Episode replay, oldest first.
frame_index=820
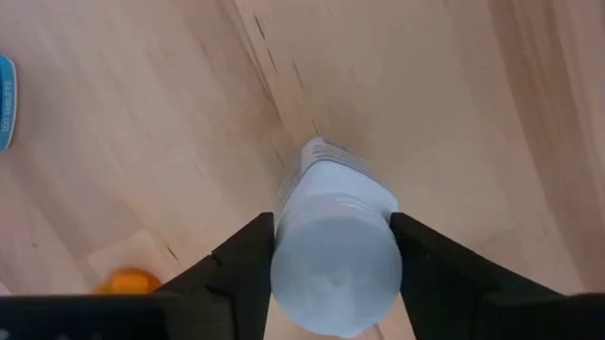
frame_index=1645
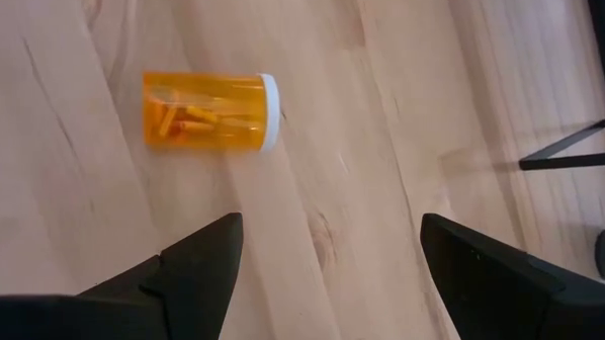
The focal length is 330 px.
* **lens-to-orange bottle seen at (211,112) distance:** 17.6 centimeters
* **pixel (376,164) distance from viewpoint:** 25.4 centimeters
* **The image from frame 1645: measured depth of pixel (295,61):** 22.9 centimeters
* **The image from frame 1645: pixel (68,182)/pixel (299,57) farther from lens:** pixel (299,57)
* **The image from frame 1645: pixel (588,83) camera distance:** 41.6 centimeters
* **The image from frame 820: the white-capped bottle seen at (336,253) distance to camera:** 9.1 centimeters
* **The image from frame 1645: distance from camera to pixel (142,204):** 18.0 centimeters
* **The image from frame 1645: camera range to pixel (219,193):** 19.9 centimeters
